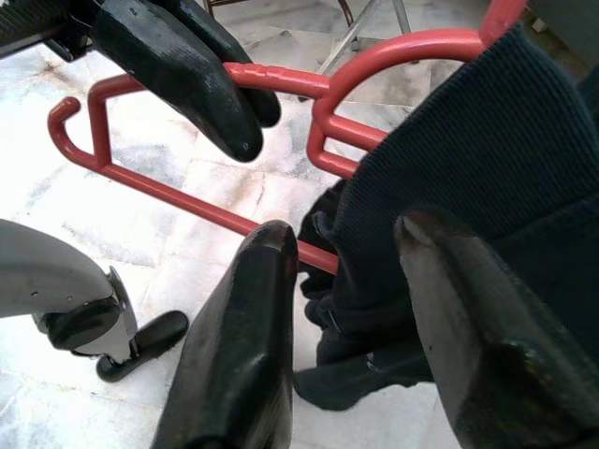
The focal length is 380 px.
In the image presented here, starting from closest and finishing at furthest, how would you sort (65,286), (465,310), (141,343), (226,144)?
(465,310), (226,144), (65,286), (141,343)

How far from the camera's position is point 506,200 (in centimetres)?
9.7

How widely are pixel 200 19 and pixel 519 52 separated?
0.122 m

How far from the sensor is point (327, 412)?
75.5 cm

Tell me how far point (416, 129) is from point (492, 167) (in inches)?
0.85

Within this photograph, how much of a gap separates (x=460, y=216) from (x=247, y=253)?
0.206ft

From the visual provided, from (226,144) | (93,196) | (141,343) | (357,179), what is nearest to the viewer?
(357,179)

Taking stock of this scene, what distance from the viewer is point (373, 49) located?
0.341ft

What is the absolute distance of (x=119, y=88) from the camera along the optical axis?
15.5 centimetres

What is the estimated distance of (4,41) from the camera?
119mm

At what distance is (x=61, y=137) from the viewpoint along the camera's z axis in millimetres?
186

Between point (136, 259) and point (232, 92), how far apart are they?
812mm

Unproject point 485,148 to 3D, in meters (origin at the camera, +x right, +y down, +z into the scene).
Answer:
(0.045, -0.017, 0.092)

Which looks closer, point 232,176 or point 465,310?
point 465,310

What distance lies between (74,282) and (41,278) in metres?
0.046

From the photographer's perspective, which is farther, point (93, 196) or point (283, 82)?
point (93, 196)

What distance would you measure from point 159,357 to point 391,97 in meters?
0.944

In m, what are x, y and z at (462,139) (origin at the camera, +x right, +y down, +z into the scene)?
(0.040, -0.020, 0.093)

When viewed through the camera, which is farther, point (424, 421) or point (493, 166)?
point (424, 421)

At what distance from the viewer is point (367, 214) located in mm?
114

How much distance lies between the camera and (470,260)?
69mm

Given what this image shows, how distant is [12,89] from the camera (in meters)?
1.022

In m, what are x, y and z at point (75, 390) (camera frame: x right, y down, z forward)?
(-0.442, 0.337, 0.738)
